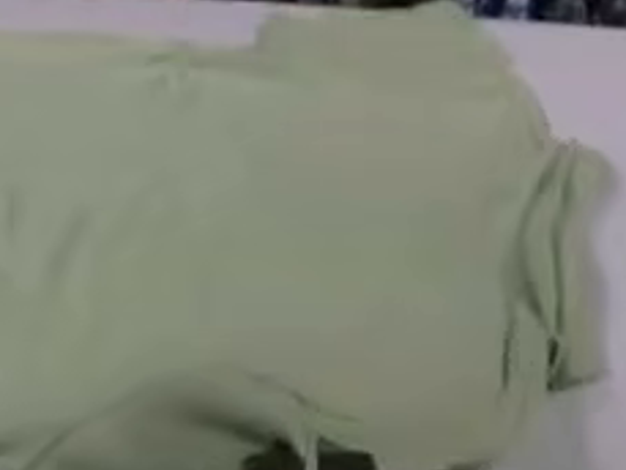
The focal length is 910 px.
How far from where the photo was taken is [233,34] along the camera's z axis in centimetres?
71.8

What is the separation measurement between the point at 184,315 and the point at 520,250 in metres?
0.176

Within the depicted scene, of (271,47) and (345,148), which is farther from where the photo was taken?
(271,47)

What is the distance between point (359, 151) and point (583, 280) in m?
0.168

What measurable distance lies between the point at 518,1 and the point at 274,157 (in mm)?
987

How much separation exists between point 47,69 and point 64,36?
0.056 meters

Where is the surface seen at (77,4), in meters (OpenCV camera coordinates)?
(-0.201, -0.196, 0.774)

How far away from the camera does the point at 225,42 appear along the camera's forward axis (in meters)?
0.703

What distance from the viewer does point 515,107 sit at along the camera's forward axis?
605 millimetres

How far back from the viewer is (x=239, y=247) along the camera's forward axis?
0.479 m

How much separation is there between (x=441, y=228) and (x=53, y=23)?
0.411 meters

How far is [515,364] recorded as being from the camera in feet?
1.319

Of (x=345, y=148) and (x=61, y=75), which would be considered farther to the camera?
(x=61, y=75)

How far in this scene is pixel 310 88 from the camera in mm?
634

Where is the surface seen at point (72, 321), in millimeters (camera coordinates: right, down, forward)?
(-116, 41, 430)

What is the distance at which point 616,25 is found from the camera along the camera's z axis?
4.600ft

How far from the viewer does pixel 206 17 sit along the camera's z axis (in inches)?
29.37

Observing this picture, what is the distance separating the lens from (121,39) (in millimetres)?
705

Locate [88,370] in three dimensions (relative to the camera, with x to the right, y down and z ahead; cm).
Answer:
(-10.1, 6.1, 40.1)

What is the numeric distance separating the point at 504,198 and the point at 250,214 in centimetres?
14.3
